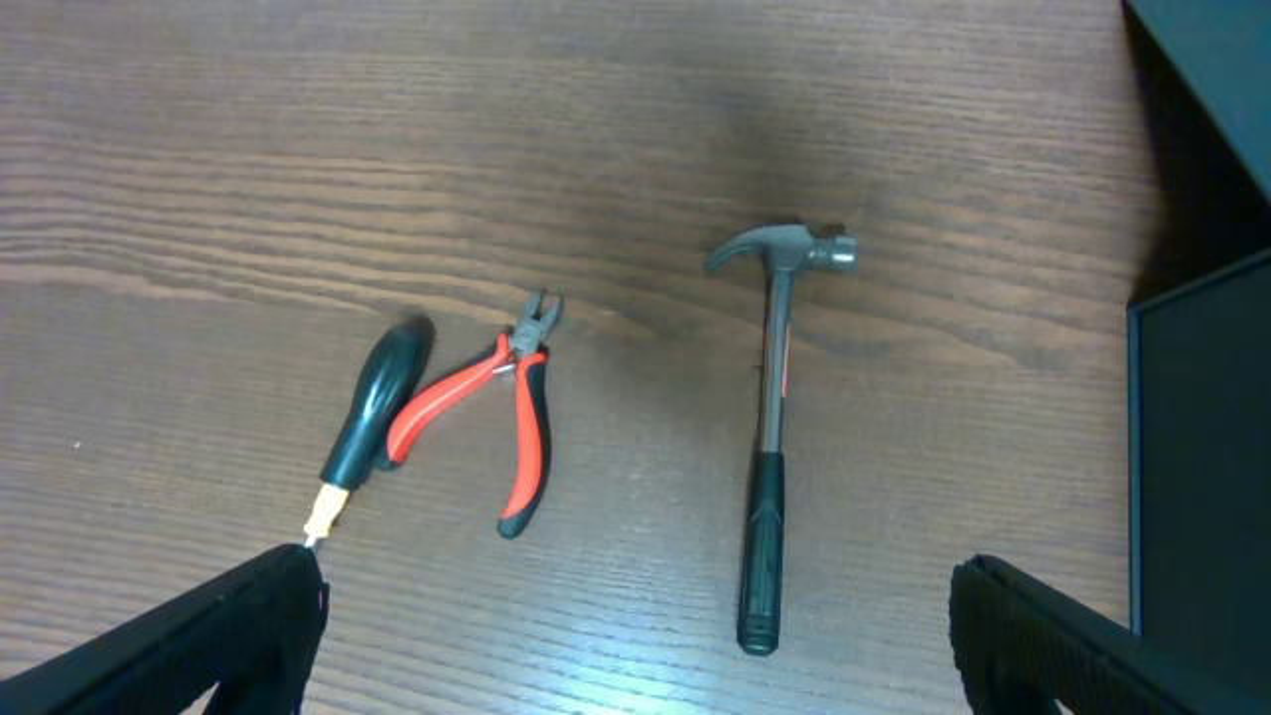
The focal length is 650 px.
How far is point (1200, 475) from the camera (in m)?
0.230
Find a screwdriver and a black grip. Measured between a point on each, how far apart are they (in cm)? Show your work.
Screwdriver: at (400, 354), depth ≈ 28.9 cm
Black grip: at (765, 507), depth ≈ 27.0 cm
Gap across the image ≈ 17.3 cm
Depth gap = 28.9 − 27.0 = 1.9 cm
Total distance = √(gap across the image² + depth gap²) = √(17.3² + 1.9²) = 17.4 cm
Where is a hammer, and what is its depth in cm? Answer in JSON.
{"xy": [791, 249], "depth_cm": 28.9}
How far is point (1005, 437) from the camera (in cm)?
27.7
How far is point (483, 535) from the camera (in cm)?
28.8
